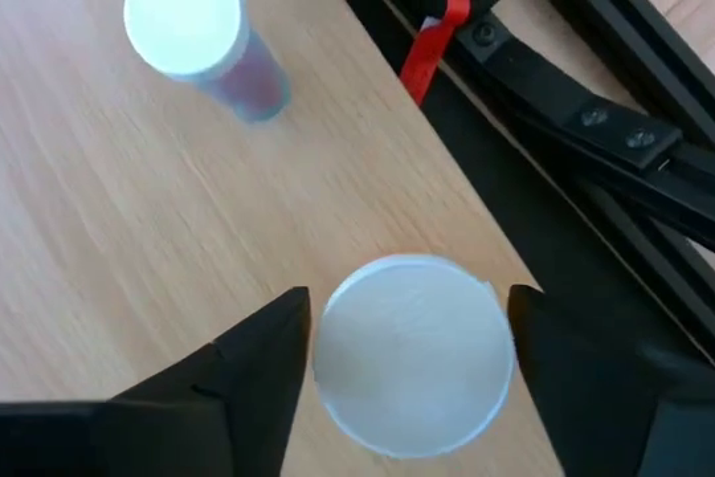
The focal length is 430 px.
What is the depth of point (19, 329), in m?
0.165
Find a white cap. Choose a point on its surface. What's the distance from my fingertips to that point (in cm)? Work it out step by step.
Where the fingertips would meet: pixel (421, 312), depth: about 10.9 cm
White cap: pixel (188, 33), depth: about 9.6 cm
Ahead = object depth - fingertip depth = 9.6 - 10.9 = -1.3 cm
Right of the fingertips: about -5.3 cm
Down from the fingertips: about -6.4 cm
Distance = sqrt(ahead^2 + right^2 + down^2) = sqrt((-1.3)^2 + (-5.3)^2 + (-6.4)^2) = 8.4 cm
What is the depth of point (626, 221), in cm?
19.4
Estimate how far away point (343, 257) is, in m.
0.165
